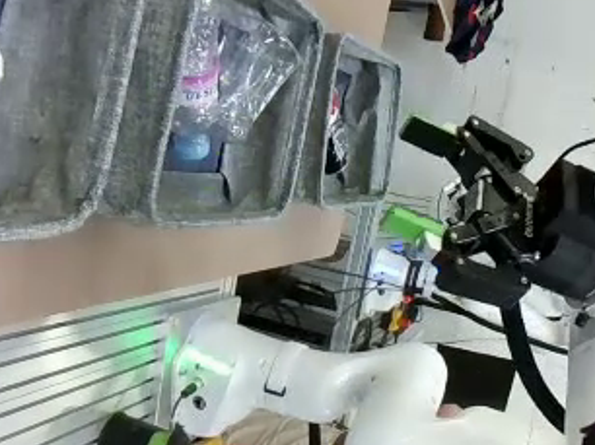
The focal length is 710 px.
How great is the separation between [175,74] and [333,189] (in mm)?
608

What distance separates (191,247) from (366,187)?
418mm

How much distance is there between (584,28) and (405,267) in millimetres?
2030

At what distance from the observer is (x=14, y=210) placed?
427mm

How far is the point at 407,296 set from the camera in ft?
7.18

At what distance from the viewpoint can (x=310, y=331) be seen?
8.023 ft

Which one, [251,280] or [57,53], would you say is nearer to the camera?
[57,53]

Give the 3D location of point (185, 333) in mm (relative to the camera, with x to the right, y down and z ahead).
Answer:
(-173, 169, 1069)

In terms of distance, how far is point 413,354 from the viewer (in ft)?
3.29

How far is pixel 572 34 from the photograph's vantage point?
3439 mm

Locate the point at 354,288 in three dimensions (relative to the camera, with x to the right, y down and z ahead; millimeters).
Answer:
(177, 204, 2174)

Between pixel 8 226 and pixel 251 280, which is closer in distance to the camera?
pixel 8 226

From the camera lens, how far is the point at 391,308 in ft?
8.09

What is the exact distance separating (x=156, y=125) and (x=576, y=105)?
3387 millimetres

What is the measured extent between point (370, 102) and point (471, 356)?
2045 millimetres

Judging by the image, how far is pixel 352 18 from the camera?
3.461ft

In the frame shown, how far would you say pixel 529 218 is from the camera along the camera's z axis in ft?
1.53

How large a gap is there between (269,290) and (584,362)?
6.541 feet

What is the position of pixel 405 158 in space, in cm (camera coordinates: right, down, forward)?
(58.3, -35.1, 378.8)

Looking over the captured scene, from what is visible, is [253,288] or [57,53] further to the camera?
[253,288]

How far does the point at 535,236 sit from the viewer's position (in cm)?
45.7

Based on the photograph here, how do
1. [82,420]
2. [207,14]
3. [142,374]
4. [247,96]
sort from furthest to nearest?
1. [142,374]
2. [82,420]
3. [247,96]
4. [207,14]

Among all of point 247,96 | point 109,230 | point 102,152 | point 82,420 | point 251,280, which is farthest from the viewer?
point 251,280
